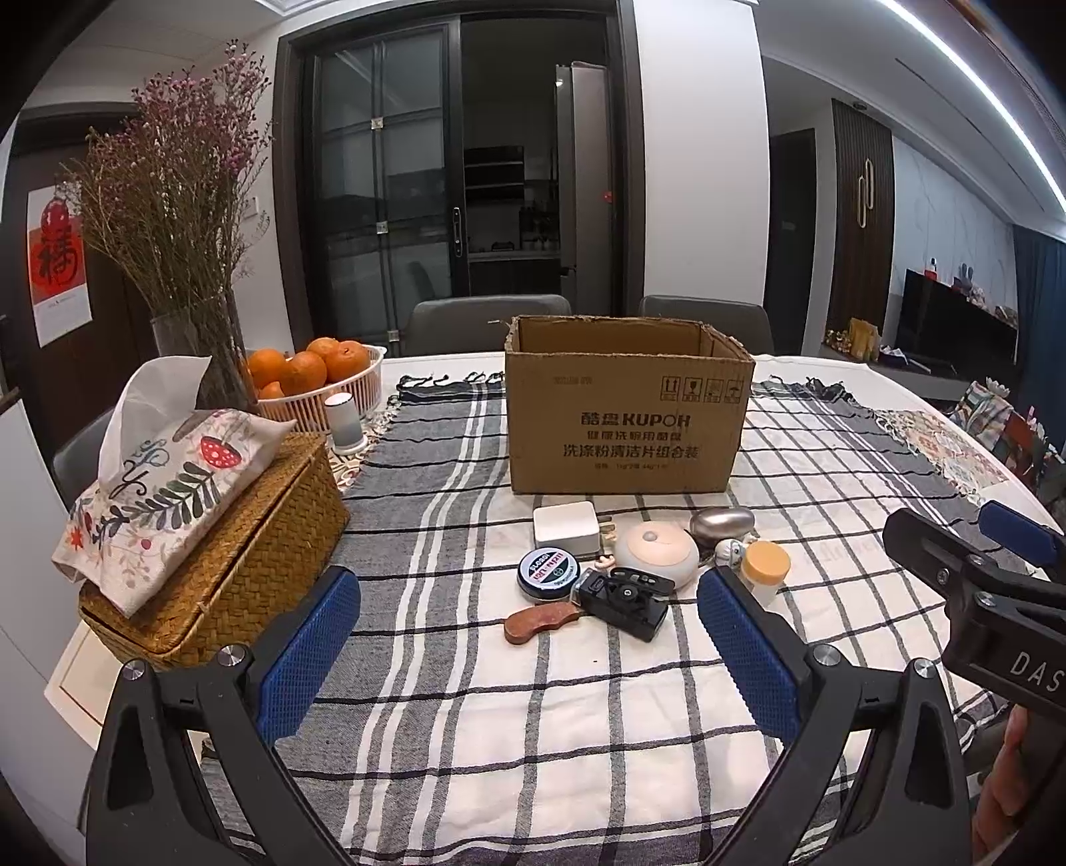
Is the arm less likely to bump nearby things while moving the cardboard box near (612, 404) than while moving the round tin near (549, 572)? no
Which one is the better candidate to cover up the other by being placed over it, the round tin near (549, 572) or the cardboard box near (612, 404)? the cardboard box
